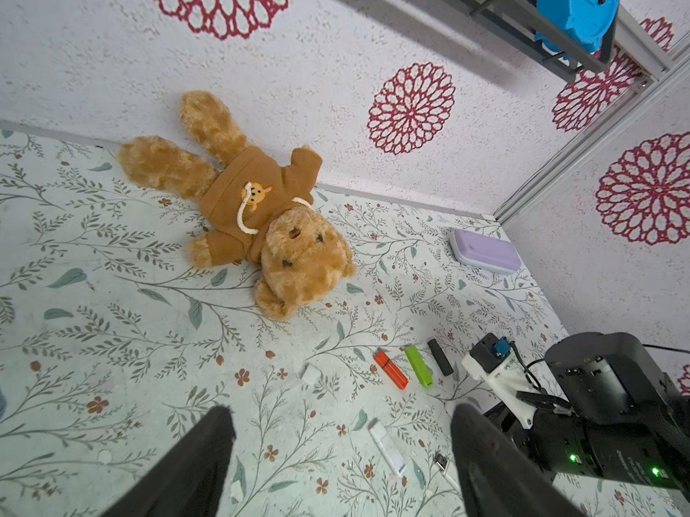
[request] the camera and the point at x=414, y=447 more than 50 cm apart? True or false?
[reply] False.
